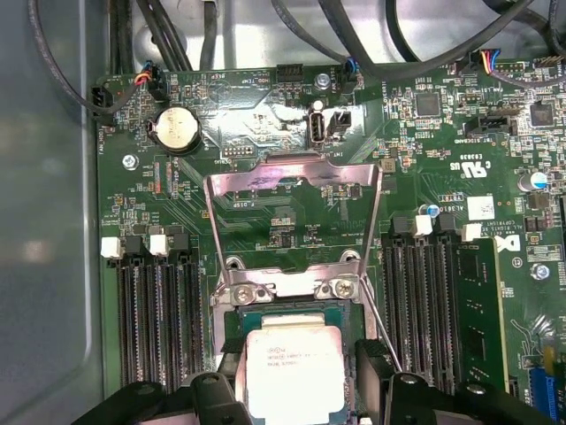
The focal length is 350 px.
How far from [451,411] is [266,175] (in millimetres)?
118

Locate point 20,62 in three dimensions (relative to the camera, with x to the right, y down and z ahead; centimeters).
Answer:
(-9.4, -5.5, 12.4)

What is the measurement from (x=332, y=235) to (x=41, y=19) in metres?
0.151

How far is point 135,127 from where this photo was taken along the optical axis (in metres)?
0.170

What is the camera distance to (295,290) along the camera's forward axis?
159mm

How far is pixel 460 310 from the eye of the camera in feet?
0.533

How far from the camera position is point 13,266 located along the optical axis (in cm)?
11.5

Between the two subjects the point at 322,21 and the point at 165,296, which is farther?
the point at 322,21

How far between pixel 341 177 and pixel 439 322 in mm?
84

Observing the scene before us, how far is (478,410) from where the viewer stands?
0.308 feet

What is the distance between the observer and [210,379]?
0.339 feet

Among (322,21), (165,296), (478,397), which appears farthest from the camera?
(322,21)

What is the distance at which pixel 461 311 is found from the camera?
0.530ft

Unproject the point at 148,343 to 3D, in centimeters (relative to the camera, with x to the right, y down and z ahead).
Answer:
(-6.3, 5.9, 16.3)

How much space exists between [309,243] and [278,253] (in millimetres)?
16

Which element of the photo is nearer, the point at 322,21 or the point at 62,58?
the point at 62,58

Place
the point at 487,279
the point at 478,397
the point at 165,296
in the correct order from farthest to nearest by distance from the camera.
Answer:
1. the point at 165,296
2. the point at 487,279
3. the point at 478,397

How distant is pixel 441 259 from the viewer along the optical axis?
0.542 feet

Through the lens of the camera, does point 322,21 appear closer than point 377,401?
No

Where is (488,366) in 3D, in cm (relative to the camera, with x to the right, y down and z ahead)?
(8.5, 6.2, 14.4)

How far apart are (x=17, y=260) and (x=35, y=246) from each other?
11 millimetres

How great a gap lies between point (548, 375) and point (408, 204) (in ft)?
0.330

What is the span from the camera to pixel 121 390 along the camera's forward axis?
3.80 inches
